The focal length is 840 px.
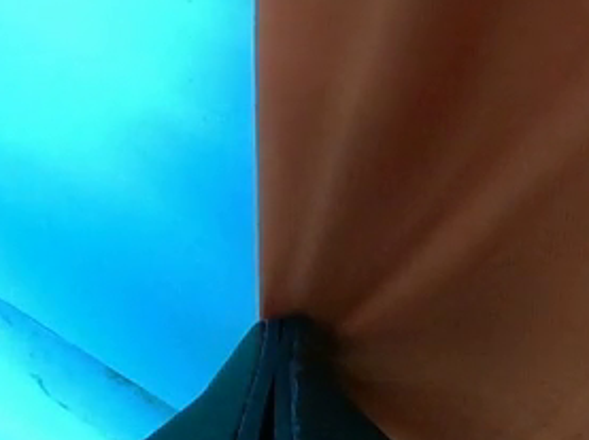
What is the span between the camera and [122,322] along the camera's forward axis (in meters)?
0.176

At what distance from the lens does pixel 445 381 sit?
5.49 inches

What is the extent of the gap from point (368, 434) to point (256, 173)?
5.3 cm

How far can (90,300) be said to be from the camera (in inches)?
6.98

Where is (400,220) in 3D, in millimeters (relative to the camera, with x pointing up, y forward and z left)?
(0, 126, -16)

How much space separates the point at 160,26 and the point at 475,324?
0.066m

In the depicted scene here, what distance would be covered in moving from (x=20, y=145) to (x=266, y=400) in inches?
3.17

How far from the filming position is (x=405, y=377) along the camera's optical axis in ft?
0.469

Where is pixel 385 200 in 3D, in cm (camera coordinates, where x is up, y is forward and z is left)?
(0.3, 12.5, -1.4)

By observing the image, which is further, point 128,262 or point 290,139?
point 128,262

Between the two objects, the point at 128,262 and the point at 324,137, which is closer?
the point at 324,137

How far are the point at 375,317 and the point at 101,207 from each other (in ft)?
0.184

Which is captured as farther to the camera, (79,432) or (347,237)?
(79,432)

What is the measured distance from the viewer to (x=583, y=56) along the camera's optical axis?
0.100 metres

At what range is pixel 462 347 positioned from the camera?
0.134 m

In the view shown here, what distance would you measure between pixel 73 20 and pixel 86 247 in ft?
0.169

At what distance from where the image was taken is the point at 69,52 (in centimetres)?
13.7

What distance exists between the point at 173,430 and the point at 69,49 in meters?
0.069

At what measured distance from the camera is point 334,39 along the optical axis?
0.373ft

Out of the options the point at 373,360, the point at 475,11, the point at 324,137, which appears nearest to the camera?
the point at 475,11

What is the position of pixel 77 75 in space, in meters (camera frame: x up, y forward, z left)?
(0.024, 0.139, 0.035)

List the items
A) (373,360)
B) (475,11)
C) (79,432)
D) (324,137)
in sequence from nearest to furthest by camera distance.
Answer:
(475,11)
(324,137)
(373,360)
(79,432)

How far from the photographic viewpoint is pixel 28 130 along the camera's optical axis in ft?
0.507
